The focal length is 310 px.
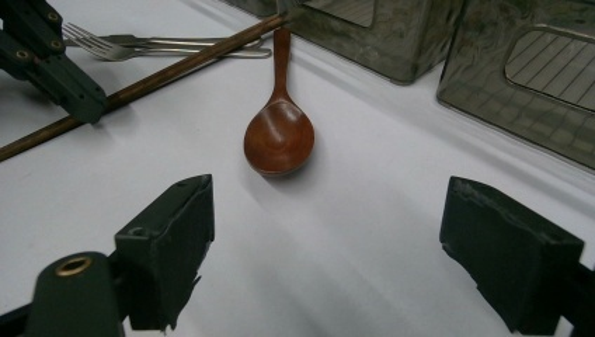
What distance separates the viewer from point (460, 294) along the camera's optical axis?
0.406 feet

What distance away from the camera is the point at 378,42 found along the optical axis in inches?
8.44

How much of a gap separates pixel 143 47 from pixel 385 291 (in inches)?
11.53

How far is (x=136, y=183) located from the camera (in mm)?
178

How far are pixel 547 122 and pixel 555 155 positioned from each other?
2.0 cm

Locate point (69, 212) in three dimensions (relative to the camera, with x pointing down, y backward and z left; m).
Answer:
(0.025, -0.168, 0.126)

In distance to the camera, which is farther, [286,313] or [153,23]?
[153,23]

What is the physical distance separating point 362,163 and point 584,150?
0.113 meters

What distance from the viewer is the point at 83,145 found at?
205mm

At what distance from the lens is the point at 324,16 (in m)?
0.239

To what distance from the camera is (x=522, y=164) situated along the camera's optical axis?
0.545ft

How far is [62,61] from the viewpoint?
19.3 cm

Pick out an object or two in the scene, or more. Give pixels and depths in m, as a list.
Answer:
- brown wooden spoon [278, 138]: 0.179 m
- metal fork [117, 52]: 0.283 m

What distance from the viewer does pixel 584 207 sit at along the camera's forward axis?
14.6cm

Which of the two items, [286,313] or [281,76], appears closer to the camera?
[286,313]

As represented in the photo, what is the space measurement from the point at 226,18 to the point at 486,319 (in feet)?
1.091

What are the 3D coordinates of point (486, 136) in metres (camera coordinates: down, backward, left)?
(-0.019, -0.181, -0.113)

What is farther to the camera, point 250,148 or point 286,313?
point 250,148
